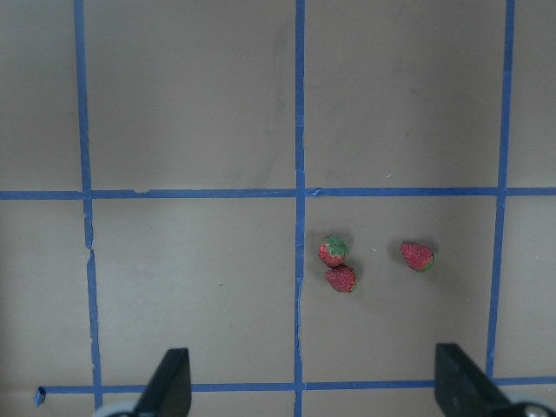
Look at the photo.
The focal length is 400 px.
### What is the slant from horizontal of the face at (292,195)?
0°

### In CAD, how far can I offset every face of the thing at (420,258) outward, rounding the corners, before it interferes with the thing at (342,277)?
0.060 meters

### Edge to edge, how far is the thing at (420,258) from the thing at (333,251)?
0.068 meters

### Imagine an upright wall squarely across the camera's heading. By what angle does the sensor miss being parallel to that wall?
83°

